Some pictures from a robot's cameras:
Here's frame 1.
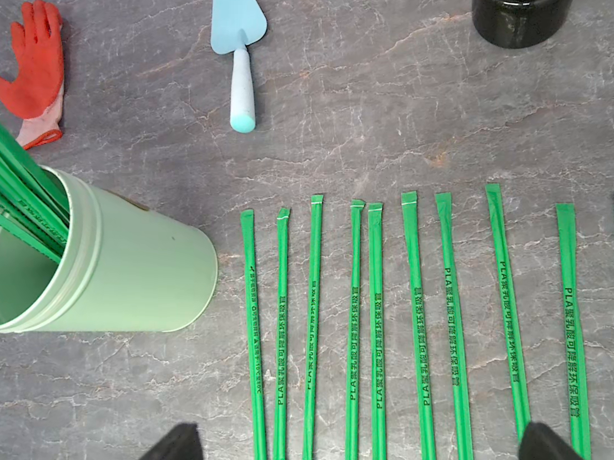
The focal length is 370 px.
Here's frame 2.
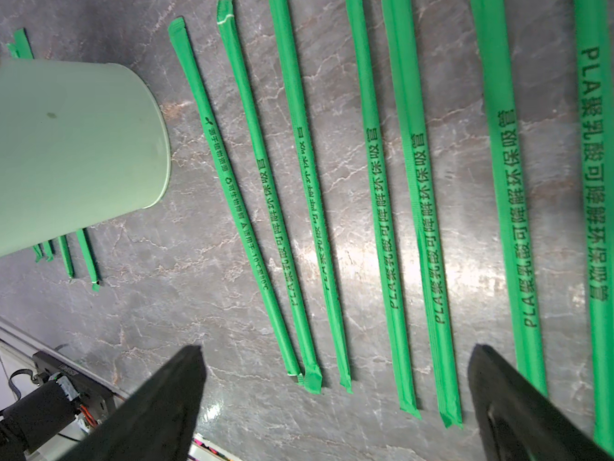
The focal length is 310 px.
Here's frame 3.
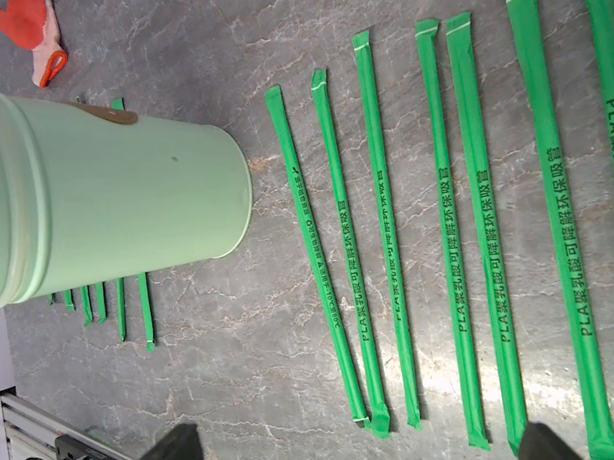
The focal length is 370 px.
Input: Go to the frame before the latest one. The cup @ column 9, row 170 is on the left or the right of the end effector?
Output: Left, judging by the image.
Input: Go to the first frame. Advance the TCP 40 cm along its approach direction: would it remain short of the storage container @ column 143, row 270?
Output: Nope
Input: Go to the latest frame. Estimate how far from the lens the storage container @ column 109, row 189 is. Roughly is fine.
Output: 21 cm.
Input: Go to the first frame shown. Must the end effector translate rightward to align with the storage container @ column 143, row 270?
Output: Nope
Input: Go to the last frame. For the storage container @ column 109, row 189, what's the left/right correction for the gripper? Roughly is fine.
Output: Roughly 14 cm left.
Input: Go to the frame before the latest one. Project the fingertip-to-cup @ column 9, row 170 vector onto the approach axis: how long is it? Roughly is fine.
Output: I'd say 8 cm.
